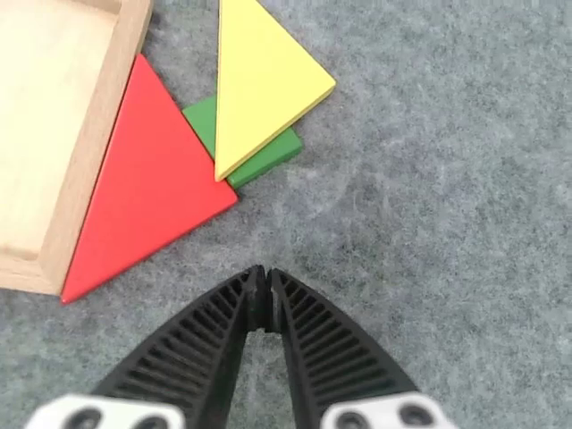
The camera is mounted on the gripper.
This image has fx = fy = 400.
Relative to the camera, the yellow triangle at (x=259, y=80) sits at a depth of 16.6 centimeters.
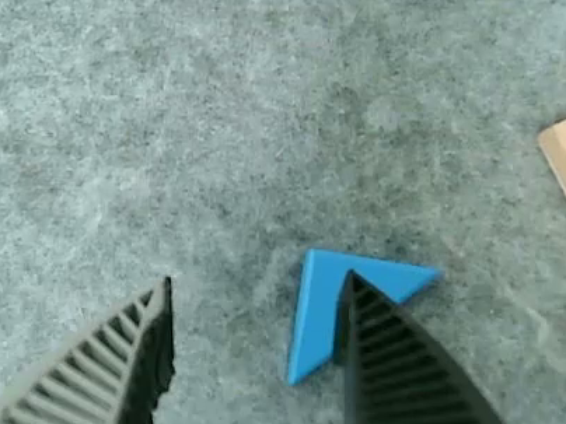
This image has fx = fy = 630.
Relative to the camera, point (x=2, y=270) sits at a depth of 16.8 centimeters.
